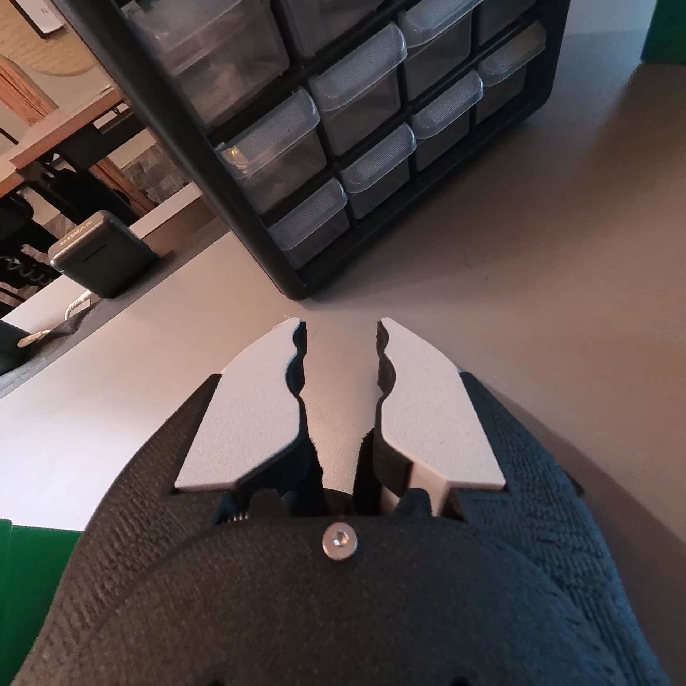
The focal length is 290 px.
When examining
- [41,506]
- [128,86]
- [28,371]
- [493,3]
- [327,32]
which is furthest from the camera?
[28,371]

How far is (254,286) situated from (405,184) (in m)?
0.146

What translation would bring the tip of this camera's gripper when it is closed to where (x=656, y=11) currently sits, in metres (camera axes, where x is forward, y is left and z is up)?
(0.061, -0.224, 0.226)

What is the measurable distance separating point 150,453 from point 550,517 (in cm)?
8.7

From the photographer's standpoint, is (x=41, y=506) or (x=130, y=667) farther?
(x=41, y=506)

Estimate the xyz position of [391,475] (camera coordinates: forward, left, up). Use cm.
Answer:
(7.3, -1.2, -3.3)

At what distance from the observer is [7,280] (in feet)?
4.070

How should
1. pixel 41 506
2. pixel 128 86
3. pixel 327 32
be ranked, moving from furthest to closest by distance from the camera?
pixel 41 506 > pixel 327 32 > pixel 128 86

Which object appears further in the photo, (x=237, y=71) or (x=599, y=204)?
(x=599, y=204)

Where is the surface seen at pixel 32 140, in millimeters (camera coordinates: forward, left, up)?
(1142, 1231, 805)

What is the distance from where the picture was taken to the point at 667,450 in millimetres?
111

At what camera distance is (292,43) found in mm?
131

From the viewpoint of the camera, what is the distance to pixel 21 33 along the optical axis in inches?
8.37

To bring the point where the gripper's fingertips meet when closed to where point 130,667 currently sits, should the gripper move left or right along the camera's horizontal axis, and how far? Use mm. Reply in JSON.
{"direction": "left", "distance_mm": 27}

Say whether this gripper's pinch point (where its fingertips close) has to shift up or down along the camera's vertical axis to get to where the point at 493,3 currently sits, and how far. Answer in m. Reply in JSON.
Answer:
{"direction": "up", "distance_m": 0.194}

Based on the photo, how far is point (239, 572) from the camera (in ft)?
0.150

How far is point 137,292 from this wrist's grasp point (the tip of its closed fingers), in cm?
28.6

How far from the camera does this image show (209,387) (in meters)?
0.088

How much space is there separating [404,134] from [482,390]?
0.178 metres

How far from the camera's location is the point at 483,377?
14.8 cm

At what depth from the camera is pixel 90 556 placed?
5.1 centimetres

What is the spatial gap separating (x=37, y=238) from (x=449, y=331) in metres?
1.927

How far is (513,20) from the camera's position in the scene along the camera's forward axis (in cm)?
18.7

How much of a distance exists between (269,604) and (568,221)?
9.14 inches

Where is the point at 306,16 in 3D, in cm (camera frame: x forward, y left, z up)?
(12.9, 1.7, 14.6)

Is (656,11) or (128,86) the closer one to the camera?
(128,86)

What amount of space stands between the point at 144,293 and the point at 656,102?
46.1 cm
